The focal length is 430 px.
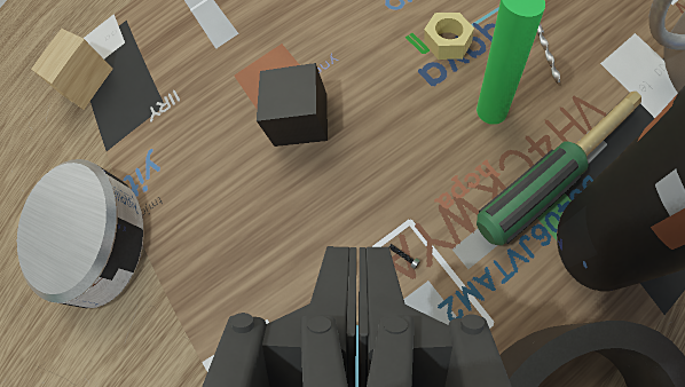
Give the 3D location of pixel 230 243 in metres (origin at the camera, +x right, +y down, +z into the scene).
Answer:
(-0.060, 0.027, 0.223)

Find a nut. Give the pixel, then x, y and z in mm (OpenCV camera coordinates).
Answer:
(450, 26), at (65, -100, 238)

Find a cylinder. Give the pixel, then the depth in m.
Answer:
(509,50), 0.160 m

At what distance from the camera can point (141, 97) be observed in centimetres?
26.6

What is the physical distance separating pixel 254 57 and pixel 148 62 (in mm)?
86

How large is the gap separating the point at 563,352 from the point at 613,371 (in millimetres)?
68

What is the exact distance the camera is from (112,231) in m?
0.20

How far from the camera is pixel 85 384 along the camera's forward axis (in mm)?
209

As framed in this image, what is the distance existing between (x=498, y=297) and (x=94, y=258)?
20.3cm

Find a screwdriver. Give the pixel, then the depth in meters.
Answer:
(546, 180), 0.186 meters

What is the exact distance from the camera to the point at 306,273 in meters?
0.21

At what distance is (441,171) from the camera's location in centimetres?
21.7

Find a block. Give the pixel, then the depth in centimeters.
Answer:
(292,105), 20.7 centimeters

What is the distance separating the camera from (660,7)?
0.17 m

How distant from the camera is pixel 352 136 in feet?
0.76

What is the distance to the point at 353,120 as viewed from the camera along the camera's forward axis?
9.22 inches

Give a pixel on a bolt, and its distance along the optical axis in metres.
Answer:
(404, 257), 0.202 metres

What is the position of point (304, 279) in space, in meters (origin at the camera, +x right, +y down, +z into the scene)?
(-0.019, 0.043, 0.210)
